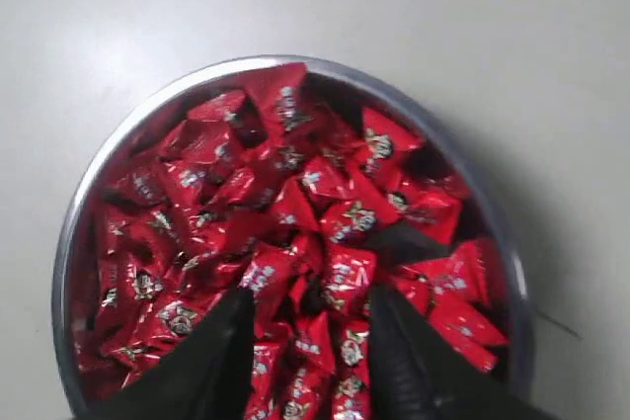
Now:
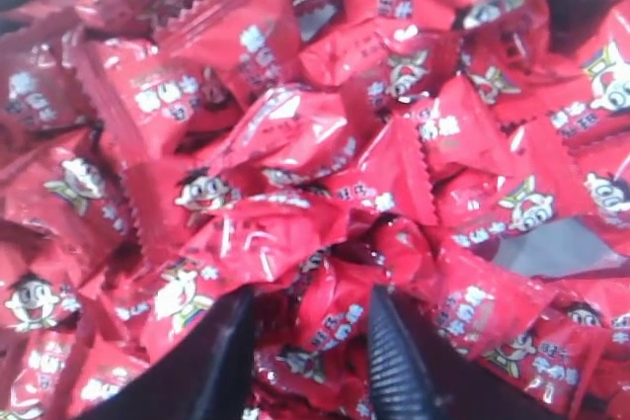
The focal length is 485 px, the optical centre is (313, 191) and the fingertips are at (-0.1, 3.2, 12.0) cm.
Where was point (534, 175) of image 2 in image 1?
[360, 199]
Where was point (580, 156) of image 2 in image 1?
[380, 186]
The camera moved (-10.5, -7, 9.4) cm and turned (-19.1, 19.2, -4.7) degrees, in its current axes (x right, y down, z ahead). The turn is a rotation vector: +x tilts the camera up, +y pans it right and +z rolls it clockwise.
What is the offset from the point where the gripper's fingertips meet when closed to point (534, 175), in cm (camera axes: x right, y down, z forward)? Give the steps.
Match in image 1: (360, 199)
Lens distortion: small
Corrected for the turn = (360, 199) rotated by (19.1, -19.2, 4.7) degrees = (198, 26)
Parallax in x = 198 - 534 = -336 px
Pixels from centre = 198 - 313 = -115 px
Depth = (focal length * move right - pixels from centre * move ahead) / parallax = (485 * (-10.5) - (-115) * 9.4) / (-336) = (-5092.5 - (-1081)) / (-336) = -4011.5 / (-336) = 11.9 cm
Right of the camera = (x - centre x) * depth / focal length = (534 - 313) * 11.9 / 485 = 5.4 cm
Down from the camera = (y - centre y) * depth / focal length = (175 - 191) * 11.9 / 485 = -0.4 cm
Offset = (right, down, depth) - fingertips = (5.4, -0.4, 11.9) - (-0.1, 3.2, 12.0) = (5.5, -3.6, -0.1) cm
Between the fingers? no
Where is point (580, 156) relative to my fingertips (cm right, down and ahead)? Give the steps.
Match in image 1: (380, 186)
Lens distortion: small
Corrected for the turn = (380, 186) rotated by (19.1, -19.2, 4.7) degrees = (221, 14)
Parallax in x = 221 - 580 = -359 px
Pixels from centre = 221 - 313 = -92 px
Depth = (focal length * move right - pixels from centre * move ahead) / parallax = (485 * (-10.5) - (-92) * 9.4) / (-359) = (-5092.5 - (-864.8)) / (-359) = -4227.7 / (-359) = 11.8 cm
Right of the camera = (x - centre x) * depth / focal length = (580 - 313) * 11.8 / 485 = 6.5 cm
Down from the camera = (y - centre y) * depth / focal length = (156 - 191) * 11.8 / 485 = -0.9 cm
Offset = (right, down, depth) - fingertips = (6.5, -0.9, 11.8) - (-0.1, 3.2, 12.0) = (6.6, -4.1, -0.2) cm
Between the fingers? no
